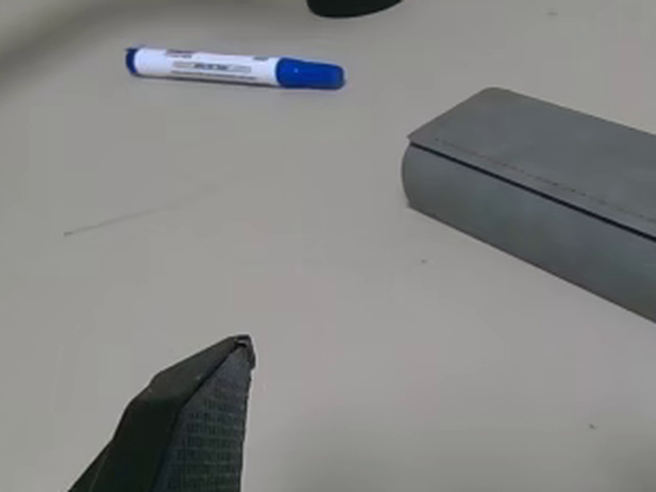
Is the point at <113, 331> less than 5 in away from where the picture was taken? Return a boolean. false
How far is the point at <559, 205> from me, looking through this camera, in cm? About 24.8 cm from the camera.
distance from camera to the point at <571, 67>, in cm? I'd estimate 37.9 cm.
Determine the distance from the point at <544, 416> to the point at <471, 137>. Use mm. Roughly 109 mm in a straight line.
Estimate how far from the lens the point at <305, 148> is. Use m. 0.365 m or so.
